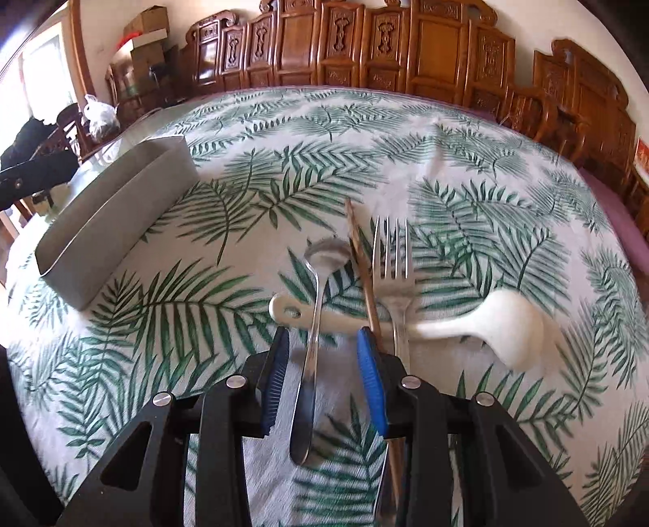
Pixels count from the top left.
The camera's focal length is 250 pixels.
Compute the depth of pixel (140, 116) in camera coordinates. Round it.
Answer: Close to 110 cm.
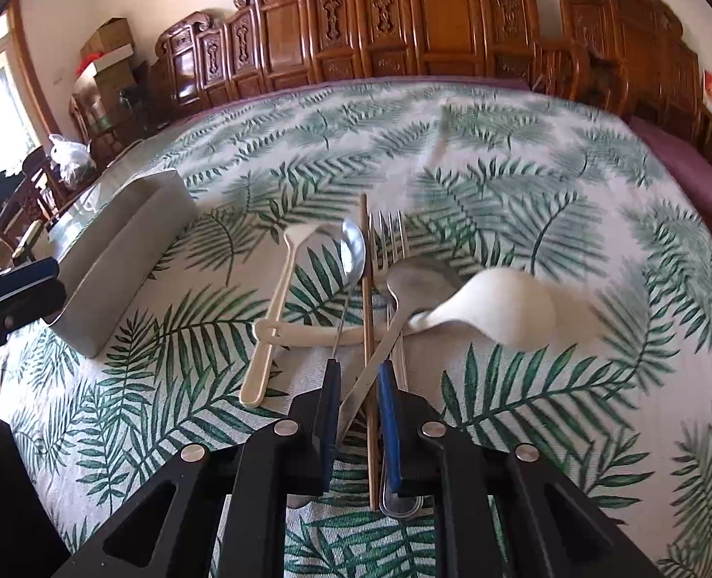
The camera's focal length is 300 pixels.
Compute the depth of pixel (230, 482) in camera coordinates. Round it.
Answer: Close to 6 cm.
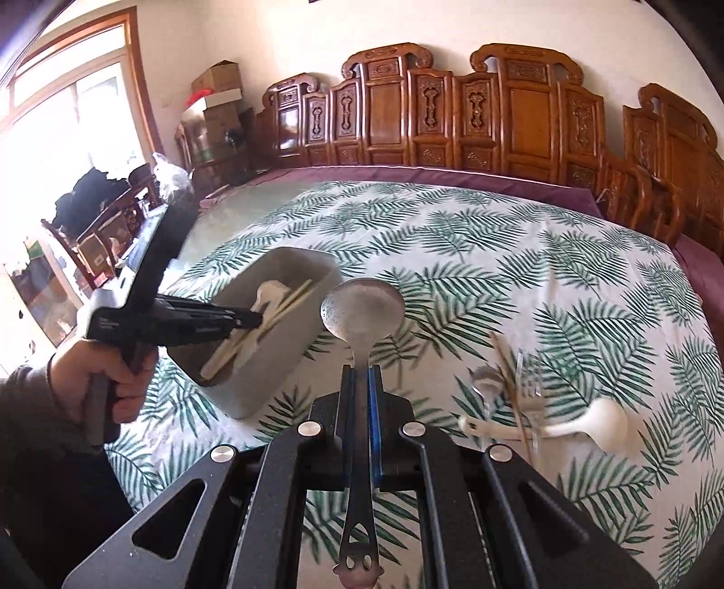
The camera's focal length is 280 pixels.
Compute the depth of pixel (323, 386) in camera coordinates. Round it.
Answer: Close to 25 cm.
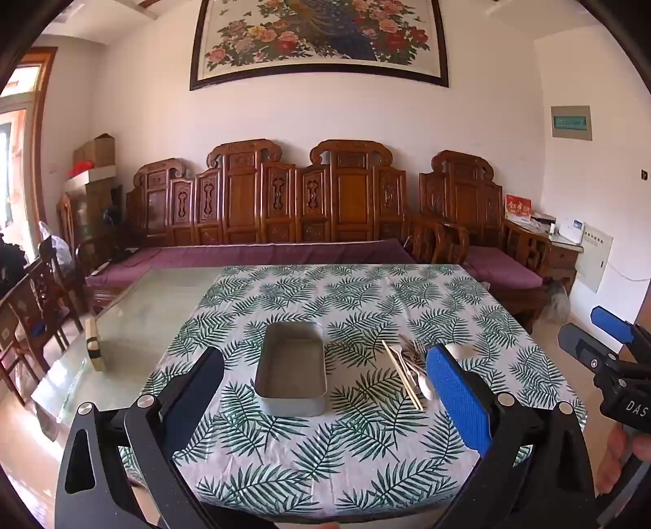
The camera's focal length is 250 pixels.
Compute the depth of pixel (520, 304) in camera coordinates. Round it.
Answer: Close to 106 cm.
